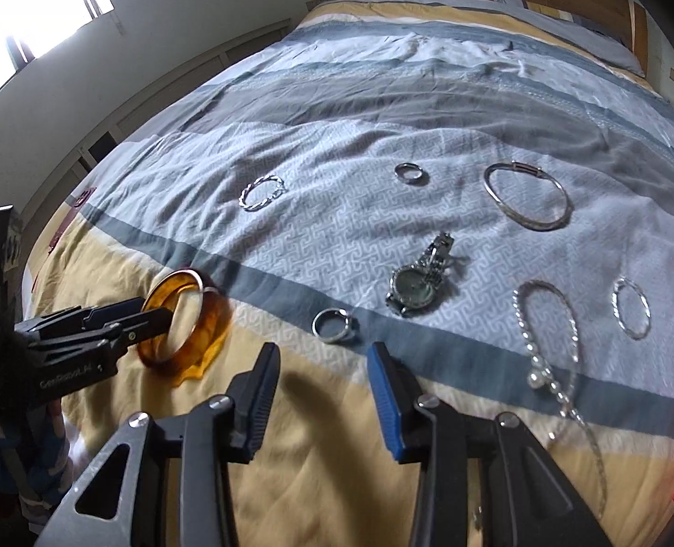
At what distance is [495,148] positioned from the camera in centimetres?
18.7

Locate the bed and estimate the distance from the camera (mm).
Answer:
(329, 447), 103 mm

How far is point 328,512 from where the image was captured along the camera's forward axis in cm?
8.4

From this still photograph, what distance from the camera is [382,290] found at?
0.142 metres

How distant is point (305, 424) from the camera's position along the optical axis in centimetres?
11.1

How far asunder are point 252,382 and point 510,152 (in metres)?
0.241

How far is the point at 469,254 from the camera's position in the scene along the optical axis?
0.141 meters

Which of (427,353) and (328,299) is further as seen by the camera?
(328,299)

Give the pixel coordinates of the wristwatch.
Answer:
[412,289]

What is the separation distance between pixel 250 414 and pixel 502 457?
0.070 m

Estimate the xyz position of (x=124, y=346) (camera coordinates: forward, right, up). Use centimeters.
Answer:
(12.8, -12.8, -4.4)

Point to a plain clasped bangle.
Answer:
[528, 198]

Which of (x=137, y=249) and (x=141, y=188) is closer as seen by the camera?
(x=137, y=249)

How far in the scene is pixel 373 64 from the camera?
1.207 feet

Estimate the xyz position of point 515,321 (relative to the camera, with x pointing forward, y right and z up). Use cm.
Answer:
(11.5, 8.8, -2.3)

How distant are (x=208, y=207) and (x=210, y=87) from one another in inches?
22.52

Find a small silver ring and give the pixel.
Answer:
(331, 327)

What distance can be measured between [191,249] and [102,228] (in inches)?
8.38

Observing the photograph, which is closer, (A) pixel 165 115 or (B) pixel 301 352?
(B) pixel 301 352

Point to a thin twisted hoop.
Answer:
[630,307]

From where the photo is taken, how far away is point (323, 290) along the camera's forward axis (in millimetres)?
150

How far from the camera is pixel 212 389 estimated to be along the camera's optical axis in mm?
128
